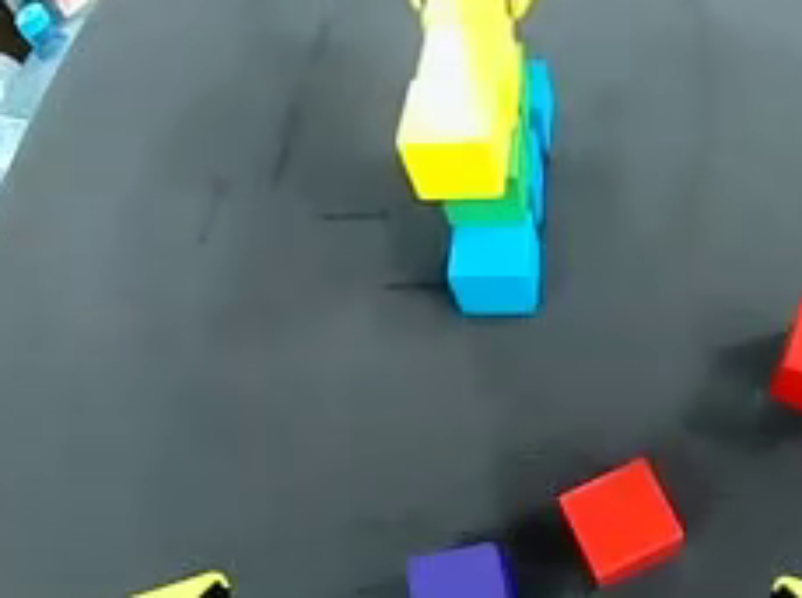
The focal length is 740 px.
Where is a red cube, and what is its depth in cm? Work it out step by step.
Position in the image: (621, 515)
Edges: (579, 543), (664, 501)
Size in pixels = sqrt((664 - 579)**2 + (543 - 501)**2) = 95 px
Physical size ~ 3.0 cm
Distance = focal length * physical size / size in pixels = 740 * 3.0 / 95 = 23.4 cm
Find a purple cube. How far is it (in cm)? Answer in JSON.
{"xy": [457, 585], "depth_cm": 22.1}
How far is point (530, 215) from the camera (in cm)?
28.7
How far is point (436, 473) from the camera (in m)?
0.270
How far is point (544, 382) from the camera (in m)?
0.281
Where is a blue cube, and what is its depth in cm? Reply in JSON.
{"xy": [488, 253], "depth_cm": 27.3}
